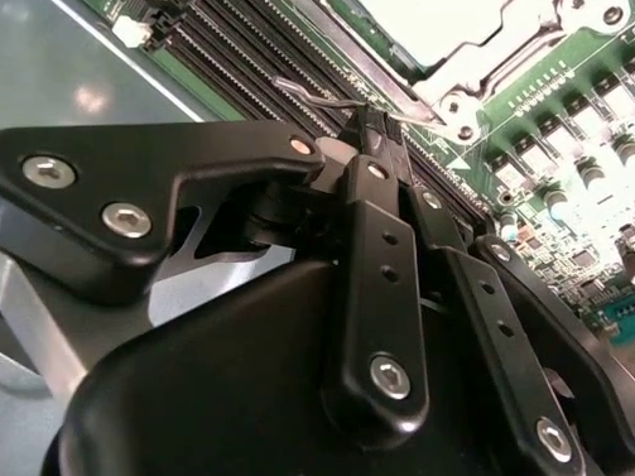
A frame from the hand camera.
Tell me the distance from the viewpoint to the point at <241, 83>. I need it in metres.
0.183m.

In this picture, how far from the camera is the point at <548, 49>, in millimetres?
Maybe 152mm.

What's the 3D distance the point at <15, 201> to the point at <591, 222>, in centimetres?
It's about 19.2cm.

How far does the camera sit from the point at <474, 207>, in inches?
It's roughly 7.7in from the lens.

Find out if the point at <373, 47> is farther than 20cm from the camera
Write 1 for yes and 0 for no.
0

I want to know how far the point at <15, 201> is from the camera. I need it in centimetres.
Around 6.8cm.

